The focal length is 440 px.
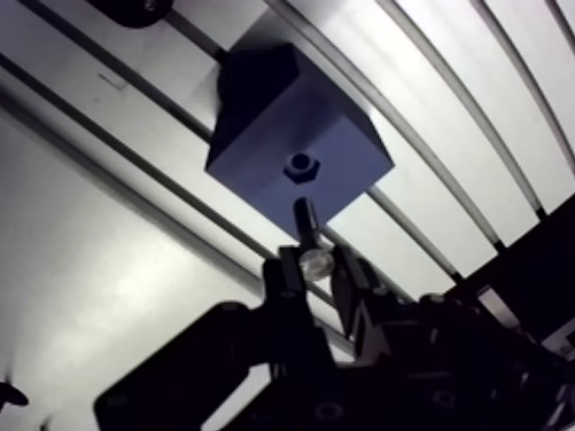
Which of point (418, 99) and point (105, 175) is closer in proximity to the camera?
point (418, 99)

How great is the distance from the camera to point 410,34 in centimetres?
27.0

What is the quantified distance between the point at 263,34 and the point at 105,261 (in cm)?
22.4

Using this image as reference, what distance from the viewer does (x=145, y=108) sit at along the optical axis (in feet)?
0.931

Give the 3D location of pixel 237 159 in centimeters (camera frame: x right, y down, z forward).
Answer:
(-2.7, -3.0, 23.3)

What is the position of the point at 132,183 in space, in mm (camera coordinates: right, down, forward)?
(-117, -24, 320)

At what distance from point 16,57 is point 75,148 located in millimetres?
83

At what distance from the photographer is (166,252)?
34.4 cm

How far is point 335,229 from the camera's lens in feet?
1.148

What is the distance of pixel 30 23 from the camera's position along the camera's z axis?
0.239 meters

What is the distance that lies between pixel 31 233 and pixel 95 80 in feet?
0.487

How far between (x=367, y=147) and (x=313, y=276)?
3.53 inches

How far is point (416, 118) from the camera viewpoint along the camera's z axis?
29.7 centimetres

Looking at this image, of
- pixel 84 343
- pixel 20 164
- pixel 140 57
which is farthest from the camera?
pixel 84 343

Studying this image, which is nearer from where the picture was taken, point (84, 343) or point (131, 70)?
point (131, 70)

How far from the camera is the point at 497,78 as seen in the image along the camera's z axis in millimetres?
280

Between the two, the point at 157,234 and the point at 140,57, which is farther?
the point at 157,234

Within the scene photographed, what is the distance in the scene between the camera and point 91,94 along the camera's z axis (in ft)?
0.899

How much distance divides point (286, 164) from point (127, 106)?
0.124 m

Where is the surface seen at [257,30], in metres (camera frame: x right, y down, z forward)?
(-0.017, -0.116, 0.259)

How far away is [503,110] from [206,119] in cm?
21.7

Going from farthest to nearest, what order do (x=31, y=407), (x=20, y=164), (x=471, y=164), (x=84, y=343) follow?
(x=31, y=407), (x=84, y=343), (x=471, y=164), (x=20, y=164)

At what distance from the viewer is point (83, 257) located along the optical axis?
0.342 metres
